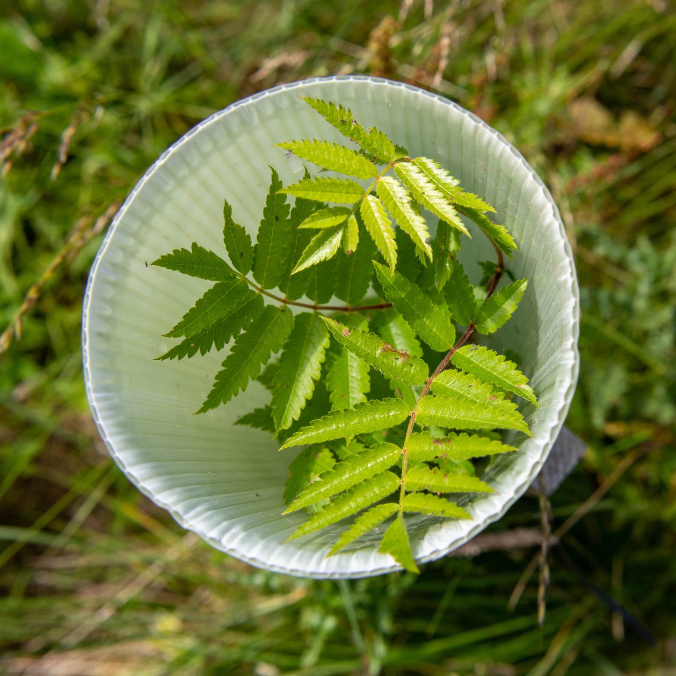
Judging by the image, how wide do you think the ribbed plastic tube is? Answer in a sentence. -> It's about 10.0 cm across.
